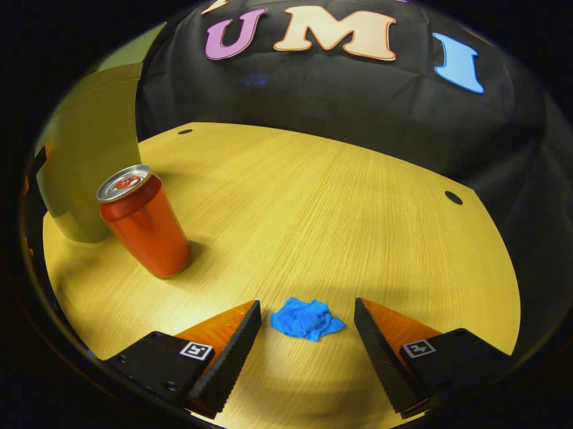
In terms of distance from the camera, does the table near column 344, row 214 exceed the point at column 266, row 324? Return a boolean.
True
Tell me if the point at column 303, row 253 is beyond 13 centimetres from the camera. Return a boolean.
True
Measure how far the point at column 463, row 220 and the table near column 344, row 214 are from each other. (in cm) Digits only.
28.6
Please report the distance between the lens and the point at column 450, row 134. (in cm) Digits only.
35.2
